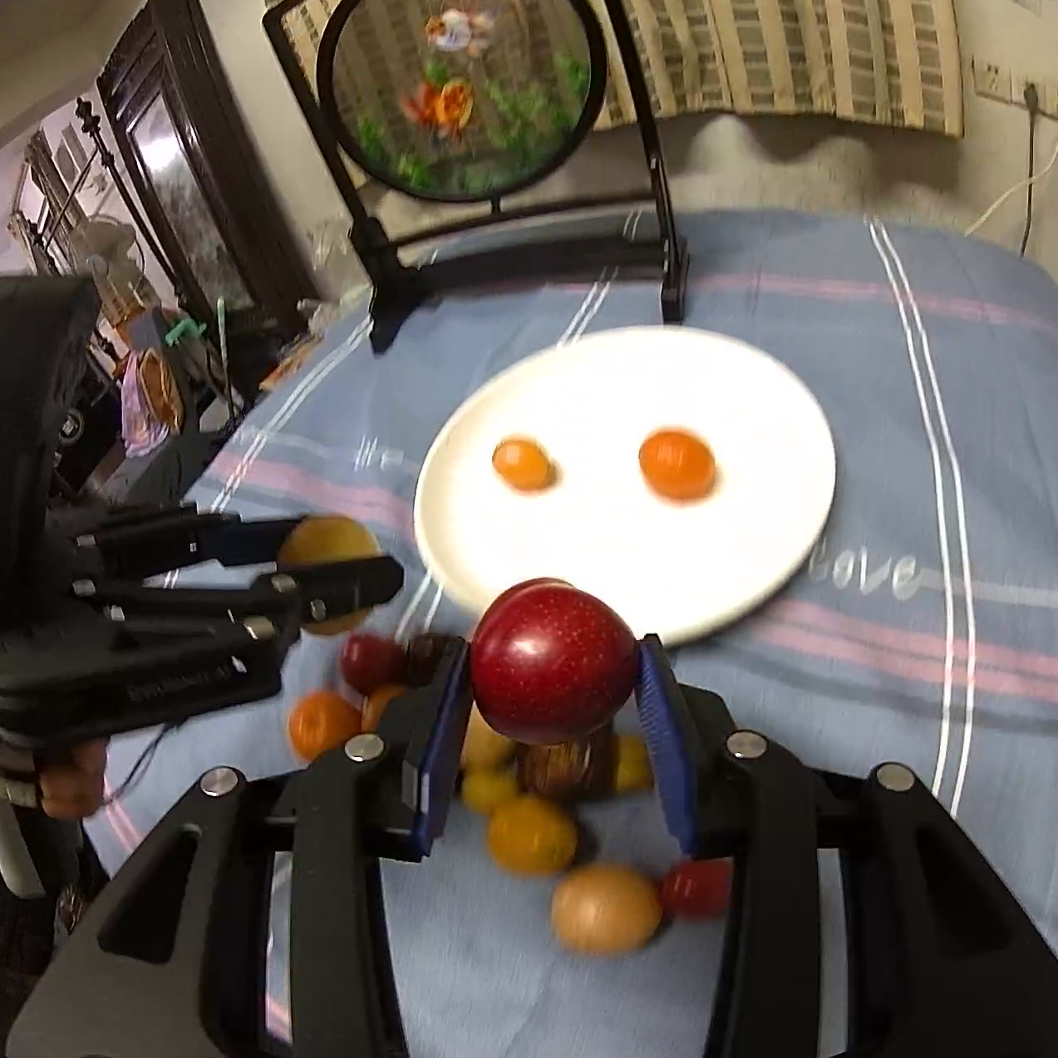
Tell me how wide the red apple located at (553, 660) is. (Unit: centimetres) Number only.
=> 3.7
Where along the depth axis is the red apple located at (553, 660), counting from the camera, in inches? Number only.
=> 4.1
